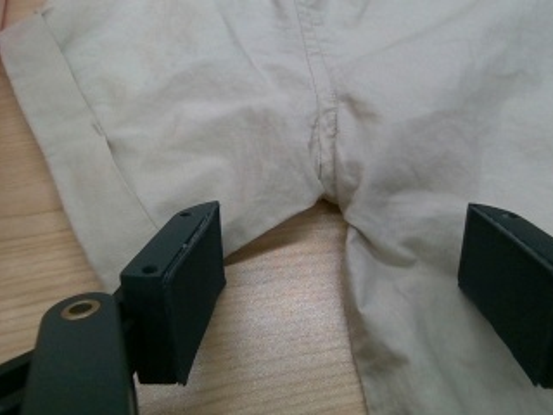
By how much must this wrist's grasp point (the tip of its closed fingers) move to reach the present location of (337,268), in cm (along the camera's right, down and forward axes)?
(-0.2, 1.0, -0.7)

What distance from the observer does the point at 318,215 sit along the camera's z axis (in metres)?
0.114

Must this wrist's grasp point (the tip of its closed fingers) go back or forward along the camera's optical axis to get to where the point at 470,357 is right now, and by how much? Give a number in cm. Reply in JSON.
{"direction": "back", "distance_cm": 2.3}

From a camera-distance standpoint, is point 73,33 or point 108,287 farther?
point 73,33

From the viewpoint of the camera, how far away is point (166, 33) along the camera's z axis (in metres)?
0.160

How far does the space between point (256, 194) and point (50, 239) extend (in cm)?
6.2

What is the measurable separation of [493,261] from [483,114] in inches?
2.75

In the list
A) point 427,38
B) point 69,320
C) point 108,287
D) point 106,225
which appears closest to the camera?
point 69,320

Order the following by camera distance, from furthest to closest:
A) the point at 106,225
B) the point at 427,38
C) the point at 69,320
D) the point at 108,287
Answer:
1. the point at 427,38
2. the point at 106,225
3. the point at 108,287
4. the point at 69,320

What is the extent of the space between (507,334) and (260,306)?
0.194 feet

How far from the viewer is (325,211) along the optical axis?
0.377 feet

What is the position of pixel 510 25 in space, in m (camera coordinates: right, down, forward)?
(0.093, -0.072, 0.140)

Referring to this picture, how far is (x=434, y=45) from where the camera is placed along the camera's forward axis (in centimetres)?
13.5

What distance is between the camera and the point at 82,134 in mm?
135

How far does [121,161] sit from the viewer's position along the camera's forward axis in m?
0.128

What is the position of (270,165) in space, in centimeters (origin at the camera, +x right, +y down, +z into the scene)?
(-0.2, -1.3, 11.7)

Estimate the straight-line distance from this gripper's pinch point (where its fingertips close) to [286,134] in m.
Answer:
0.035

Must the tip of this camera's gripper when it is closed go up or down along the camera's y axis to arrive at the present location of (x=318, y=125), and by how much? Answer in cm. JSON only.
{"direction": "up", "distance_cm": 3.4}

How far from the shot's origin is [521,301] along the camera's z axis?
0.066 m

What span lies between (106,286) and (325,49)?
11.3cm

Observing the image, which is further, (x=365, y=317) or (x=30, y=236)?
(x=30, y=236)

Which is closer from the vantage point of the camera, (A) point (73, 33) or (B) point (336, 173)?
(B) point (336, 173)

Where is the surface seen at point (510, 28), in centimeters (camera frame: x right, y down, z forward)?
(9.2, -7.1, 13.9)

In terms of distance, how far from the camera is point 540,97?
0.427ft

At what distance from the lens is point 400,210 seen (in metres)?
0.108

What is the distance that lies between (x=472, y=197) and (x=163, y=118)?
0.107 metres

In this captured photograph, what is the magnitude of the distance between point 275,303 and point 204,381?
0.026 meters
